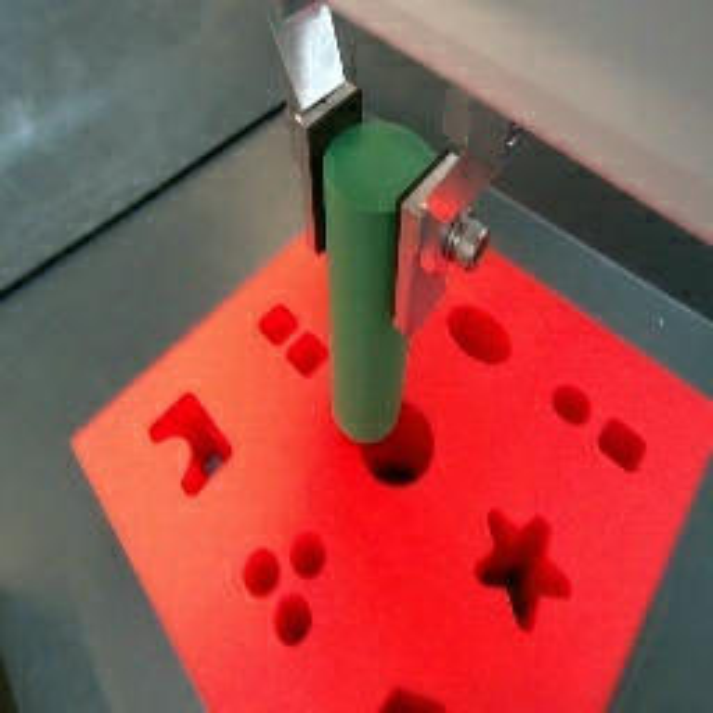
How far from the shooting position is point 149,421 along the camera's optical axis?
22.0cm

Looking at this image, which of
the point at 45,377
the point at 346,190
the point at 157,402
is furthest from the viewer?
the point at 45,377

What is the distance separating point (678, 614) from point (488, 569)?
0.330ft

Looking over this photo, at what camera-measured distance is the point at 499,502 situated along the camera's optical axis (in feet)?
0.621

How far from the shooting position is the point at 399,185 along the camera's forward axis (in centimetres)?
12.0

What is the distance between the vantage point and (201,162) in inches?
16.51

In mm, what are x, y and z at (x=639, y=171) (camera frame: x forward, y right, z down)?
(65, 44, -21)

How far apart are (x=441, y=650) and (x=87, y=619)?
0.181 m

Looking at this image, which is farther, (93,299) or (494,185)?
(494,185)

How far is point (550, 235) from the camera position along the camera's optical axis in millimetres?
344

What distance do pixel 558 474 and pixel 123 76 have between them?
1.389ft

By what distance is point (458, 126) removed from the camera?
0.109 metres

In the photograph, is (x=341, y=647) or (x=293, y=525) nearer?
(x=341, y=647)

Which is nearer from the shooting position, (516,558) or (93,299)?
(516,558)

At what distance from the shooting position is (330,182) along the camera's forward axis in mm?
120

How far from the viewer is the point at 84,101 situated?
0.374m

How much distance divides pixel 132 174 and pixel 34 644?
289mm

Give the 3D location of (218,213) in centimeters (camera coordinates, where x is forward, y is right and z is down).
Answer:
(38.0, -11.4, -9.4)

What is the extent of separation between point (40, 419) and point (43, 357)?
0.141 ft

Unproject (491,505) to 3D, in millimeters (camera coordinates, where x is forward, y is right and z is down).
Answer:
(189, 62, 49)

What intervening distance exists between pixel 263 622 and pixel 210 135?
36.0 cm

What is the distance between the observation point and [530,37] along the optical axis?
68 mm

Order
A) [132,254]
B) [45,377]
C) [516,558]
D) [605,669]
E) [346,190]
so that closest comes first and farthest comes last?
[346,190]
[605,669]
[516,558]
[45,377]
[132,254]
